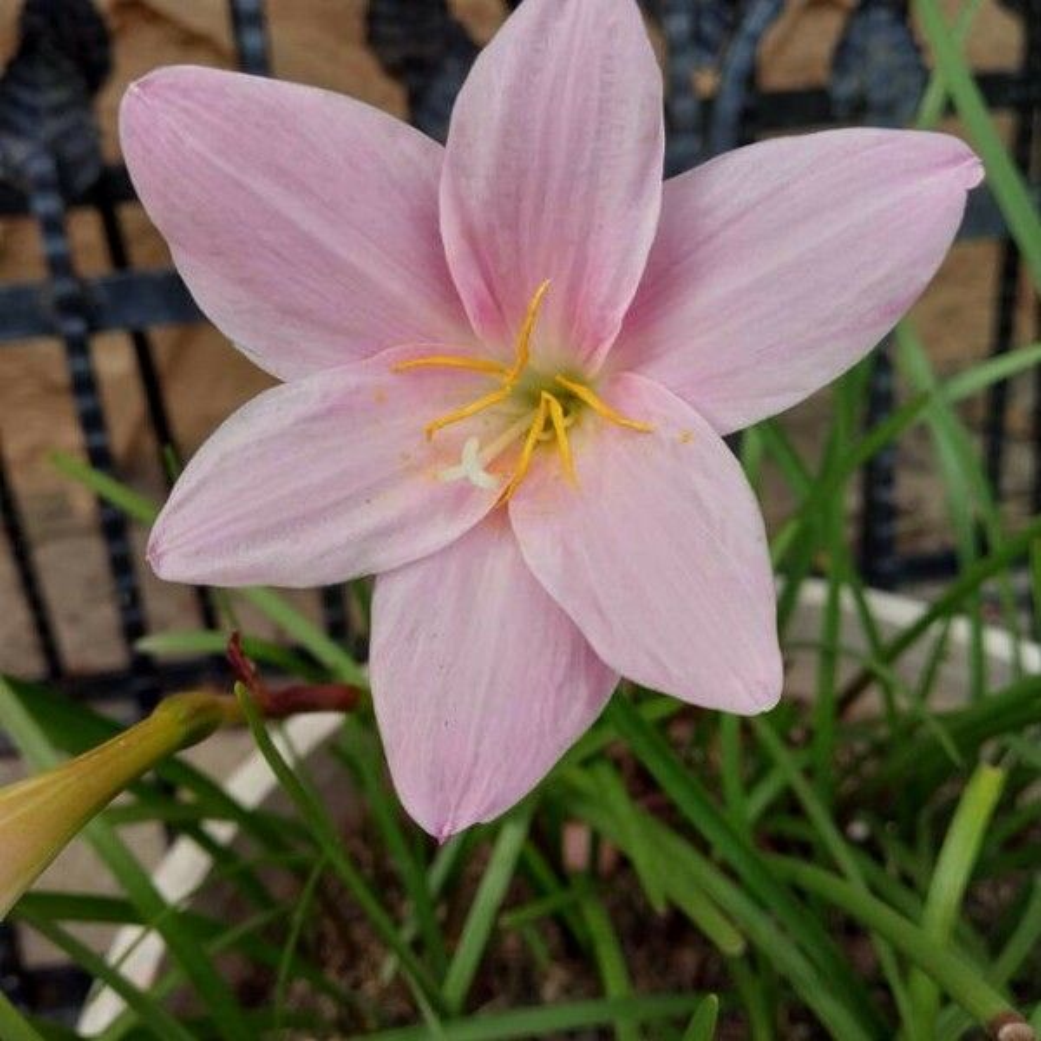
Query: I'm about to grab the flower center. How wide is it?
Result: 21 mm
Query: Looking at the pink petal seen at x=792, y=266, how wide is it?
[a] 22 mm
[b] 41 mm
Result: a
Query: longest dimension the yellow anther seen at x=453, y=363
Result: 11 mm
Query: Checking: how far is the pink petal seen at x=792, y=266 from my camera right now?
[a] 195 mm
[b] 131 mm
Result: a
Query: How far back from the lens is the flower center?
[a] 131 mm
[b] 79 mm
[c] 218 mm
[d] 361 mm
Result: c
